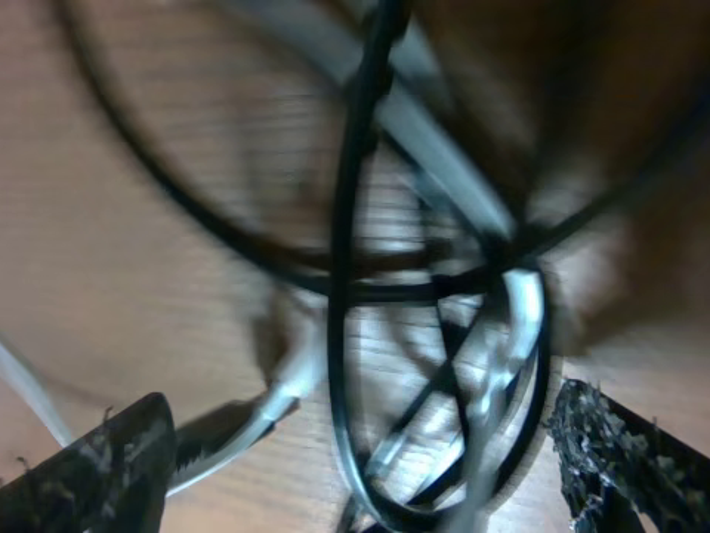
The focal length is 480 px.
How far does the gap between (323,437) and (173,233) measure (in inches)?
2.84

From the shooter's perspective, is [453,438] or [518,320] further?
[453,438]

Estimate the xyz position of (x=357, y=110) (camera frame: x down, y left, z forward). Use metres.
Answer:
(-0.029, 0.000, 0.091)

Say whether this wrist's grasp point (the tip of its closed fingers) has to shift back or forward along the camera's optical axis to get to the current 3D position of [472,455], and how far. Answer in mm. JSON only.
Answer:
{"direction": "forward", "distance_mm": 30}

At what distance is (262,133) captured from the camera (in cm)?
9.9

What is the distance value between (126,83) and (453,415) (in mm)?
108

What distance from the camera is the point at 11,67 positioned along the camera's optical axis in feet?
0.359

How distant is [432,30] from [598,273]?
0.054m

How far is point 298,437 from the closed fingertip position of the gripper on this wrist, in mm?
55

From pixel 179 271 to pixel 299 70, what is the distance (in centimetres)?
6.3

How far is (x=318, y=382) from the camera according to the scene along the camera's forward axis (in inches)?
5.12

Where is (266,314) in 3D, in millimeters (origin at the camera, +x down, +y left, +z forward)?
(12, 23, 123)

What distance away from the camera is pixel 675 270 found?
3.44 inches

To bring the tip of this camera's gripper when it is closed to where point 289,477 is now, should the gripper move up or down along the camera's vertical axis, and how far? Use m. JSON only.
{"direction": "down", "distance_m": 0.034}

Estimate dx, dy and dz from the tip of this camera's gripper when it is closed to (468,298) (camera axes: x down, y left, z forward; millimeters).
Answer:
(-28, -25, 8)

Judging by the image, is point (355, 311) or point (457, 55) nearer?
point (457, 55)

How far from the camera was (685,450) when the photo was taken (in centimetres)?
6.6

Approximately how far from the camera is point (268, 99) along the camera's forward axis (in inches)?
3.73

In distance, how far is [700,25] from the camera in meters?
0.070

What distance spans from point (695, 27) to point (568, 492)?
0.085m

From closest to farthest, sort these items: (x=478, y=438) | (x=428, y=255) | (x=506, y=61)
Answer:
(x=506, y=61)
(x=428, y=255)
(x=478, y=438)

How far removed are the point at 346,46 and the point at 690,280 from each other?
0.075 m

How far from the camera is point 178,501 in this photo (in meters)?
0.188

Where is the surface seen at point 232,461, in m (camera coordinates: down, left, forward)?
(0.066, 0.041, 0.161)

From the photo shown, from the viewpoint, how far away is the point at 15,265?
0.145 metres

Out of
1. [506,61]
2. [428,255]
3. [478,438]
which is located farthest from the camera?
[478,438]

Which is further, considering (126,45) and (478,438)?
(478,438)
